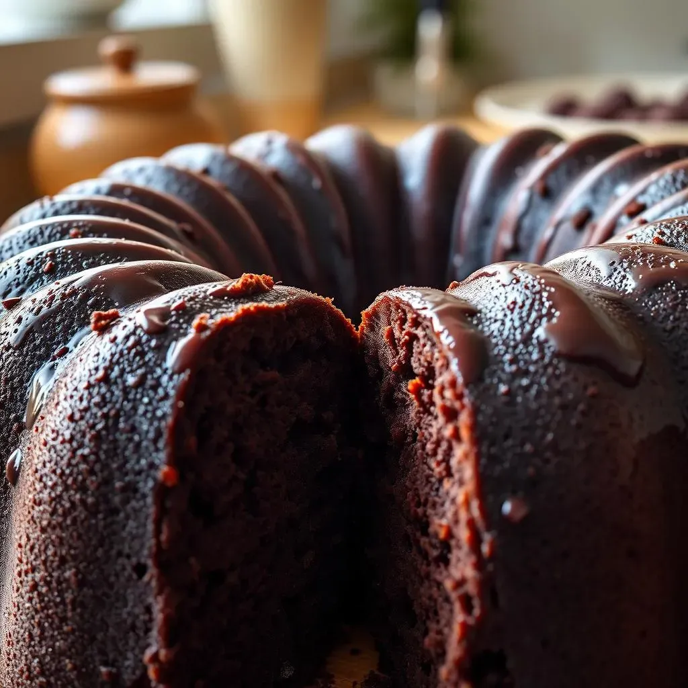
Q: Estimate depth: the ceramic jar lid. Round it. Tell me briefly.
A: 91 centimetres or so.
Q: Please report the distance between the lens and the brown ceramic jar. Round it. Tell me briefly.
A: I'd estimate 91 centimetres.
Q: Estimate how far from the lens the spot at pixel (503, 307) is. Round it. Tell me briefly.
A: 58 centimetres from the camera.
Q: Say the depth of the spot at pixel (490, 507). Round it. Tell me briefly.
A: Somewhere near 55 centimetres.
